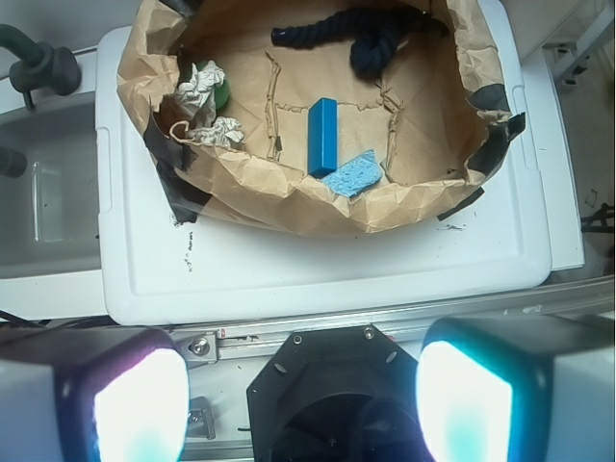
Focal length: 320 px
The z-distance from the camera to the surface at x=478, y=300 is 288 millimeters.
The surface at x=519, y=107 and the surface at x=278, y=240 sit about 268 millimeters from each other.
Comparing the surface at x=127, y=58 with the surface at x=269, y=238, the nearer to the camera is the surface at x=127, y=58.
From the viewpoint of this photo, the surface at x=221, y=21 is 284 millimeters away.
The vector from the surface at x=221, y=21 to the surface at x=163, y=319 has a length of 281 millimeters.
Measured from the camera, the surface at x=519, y=107 is 293 millimeters away.
From the look of it, the surface at x=278, y=240 is 295 millimeters from the camera.
